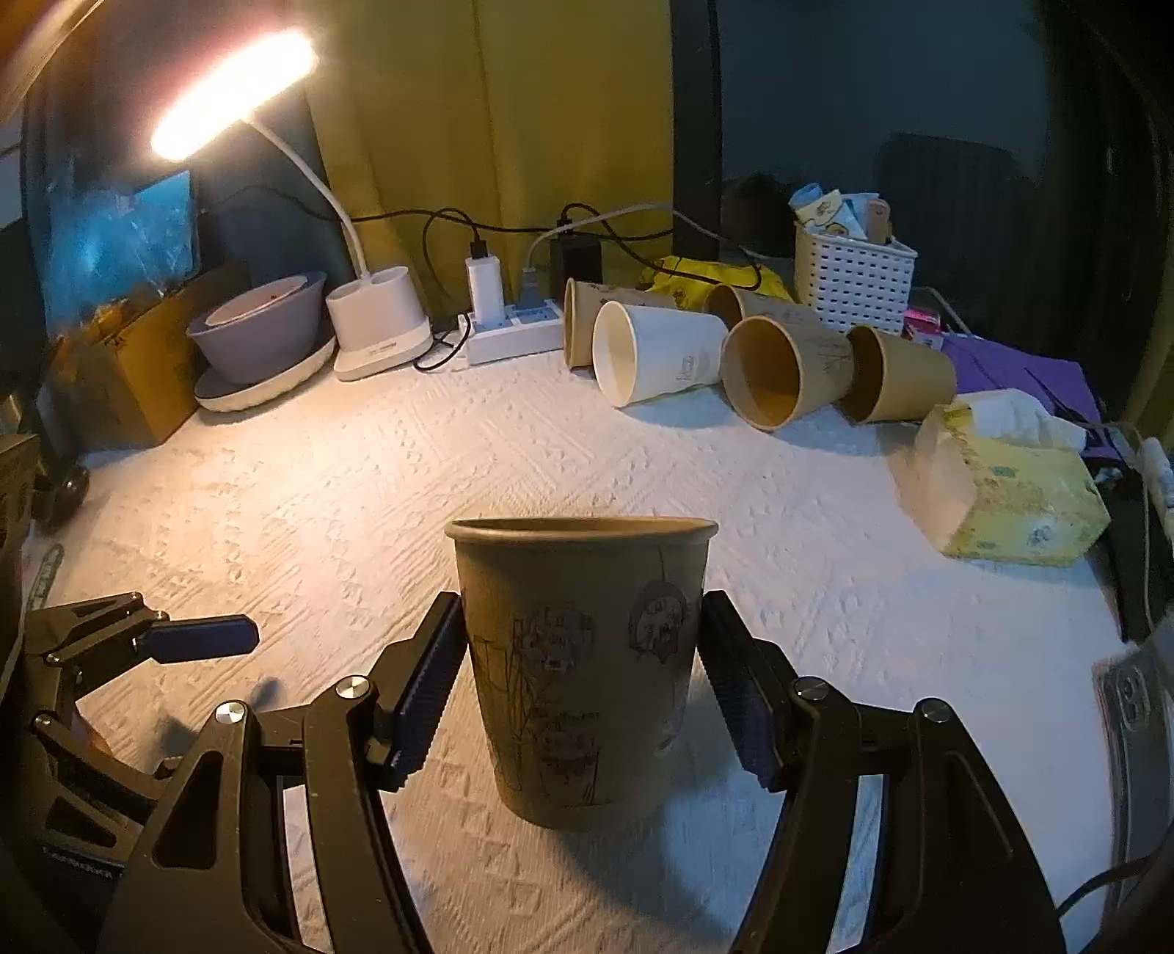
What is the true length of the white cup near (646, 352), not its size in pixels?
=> About 9.1 centimeters
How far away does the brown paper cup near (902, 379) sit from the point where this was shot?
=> About 23.3 centimeters
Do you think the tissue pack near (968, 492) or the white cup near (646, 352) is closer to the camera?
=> The tissue pack
